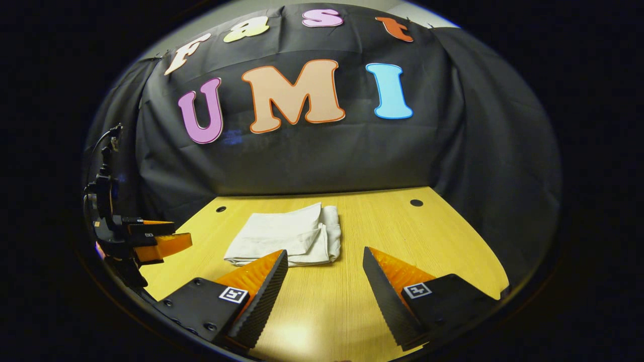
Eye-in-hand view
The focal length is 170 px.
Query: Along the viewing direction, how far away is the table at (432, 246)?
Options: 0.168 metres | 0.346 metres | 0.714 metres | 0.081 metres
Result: 0.346 metres
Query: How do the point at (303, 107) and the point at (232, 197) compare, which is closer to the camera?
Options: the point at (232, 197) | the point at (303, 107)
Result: the point at (303, 107)
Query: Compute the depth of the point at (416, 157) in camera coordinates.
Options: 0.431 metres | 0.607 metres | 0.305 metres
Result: 0.607 metres
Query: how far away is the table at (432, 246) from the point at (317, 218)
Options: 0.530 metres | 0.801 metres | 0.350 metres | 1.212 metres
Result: 0.350 metres
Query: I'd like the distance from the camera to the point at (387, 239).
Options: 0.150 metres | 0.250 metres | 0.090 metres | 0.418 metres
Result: 0.418 metres
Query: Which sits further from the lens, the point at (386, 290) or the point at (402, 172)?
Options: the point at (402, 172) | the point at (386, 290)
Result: the point at (402, 172)
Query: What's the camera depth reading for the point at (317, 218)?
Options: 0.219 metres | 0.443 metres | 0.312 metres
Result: 0.443 metres
